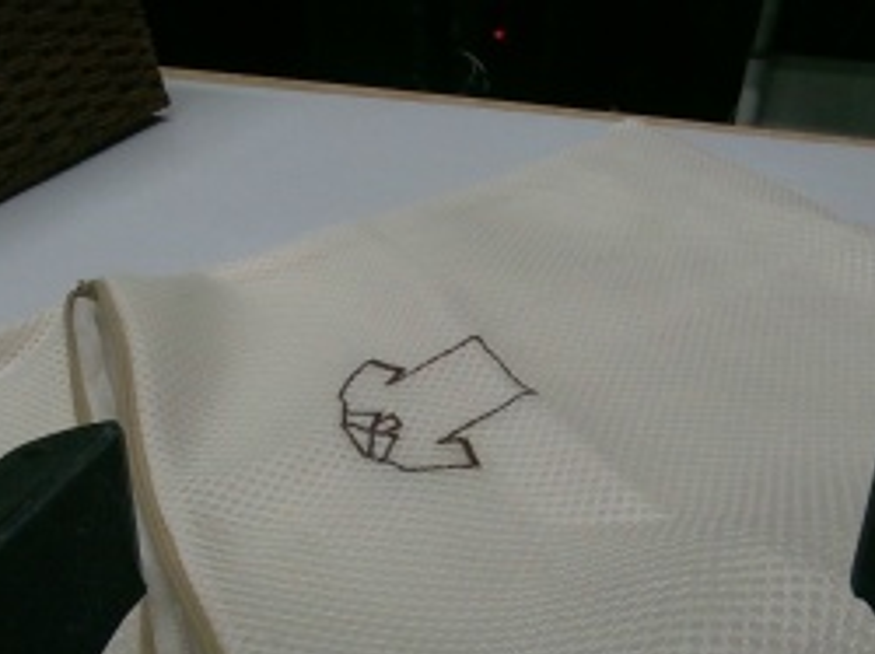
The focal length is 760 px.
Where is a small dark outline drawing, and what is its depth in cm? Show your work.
Position in the image: (372, 424)
Edges: (343, 432), (533, 388)
Size in the image = √((533 − 343)² + (432 − 388)²) = 195 px
Physical size ≈ 6.5 cm
Depth = focal length × physical size ÷ size in the image = 760 × 6.5 ÷ 195 = 25.3 cm
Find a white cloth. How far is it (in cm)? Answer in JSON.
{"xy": [505, 414], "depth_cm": 24.6}
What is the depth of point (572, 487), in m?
0.220
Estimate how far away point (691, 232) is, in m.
0.325
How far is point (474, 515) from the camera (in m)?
0.215
